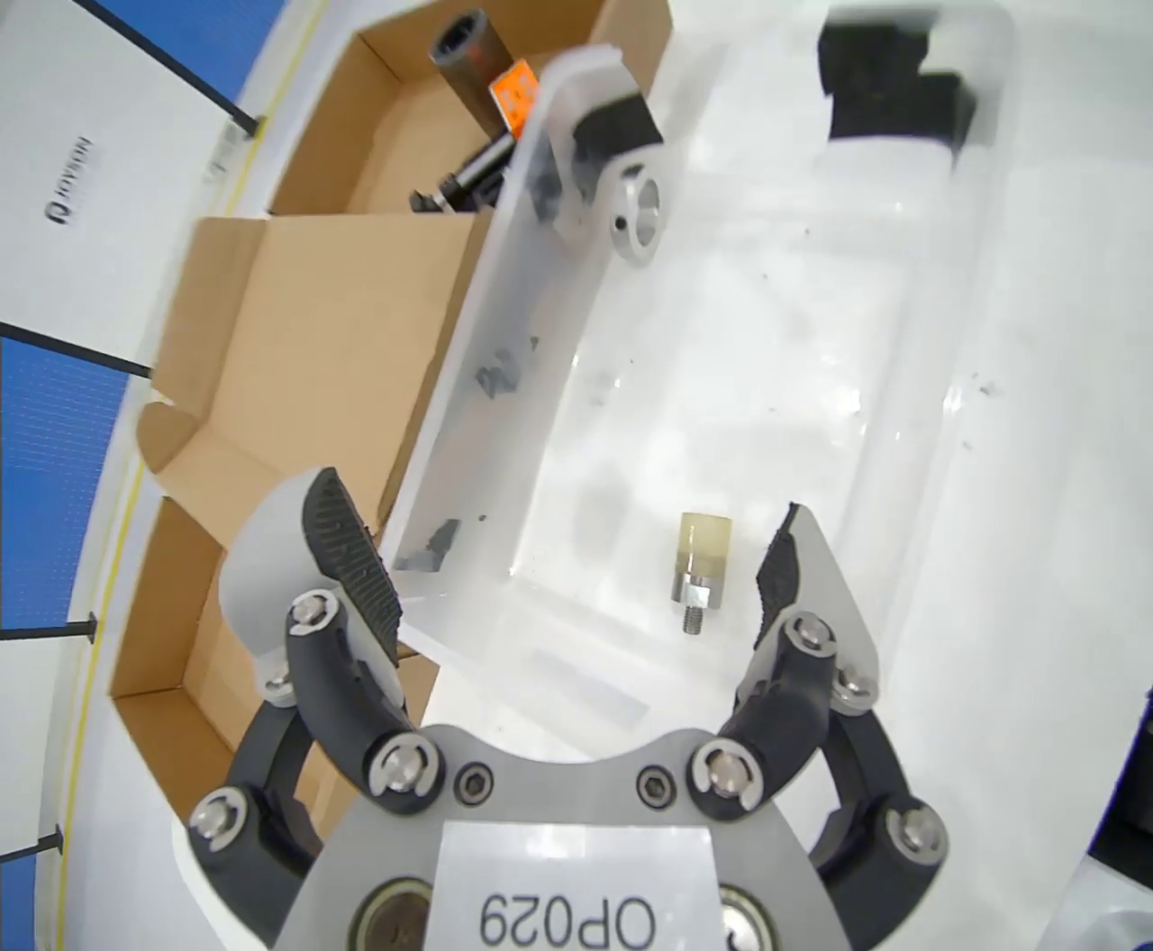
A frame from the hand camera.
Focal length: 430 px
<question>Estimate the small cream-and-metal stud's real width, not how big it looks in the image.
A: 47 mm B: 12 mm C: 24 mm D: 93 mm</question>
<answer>C: 24 mm</answer>
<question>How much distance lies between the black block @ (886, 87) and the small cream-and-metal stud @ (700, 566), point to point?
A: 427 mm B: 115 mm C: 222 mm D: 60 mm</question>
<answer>C: 222 mm</answer>
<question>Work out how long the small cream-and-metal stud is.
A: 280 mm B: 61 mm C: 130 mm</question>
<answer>B: 61 mm</answer>
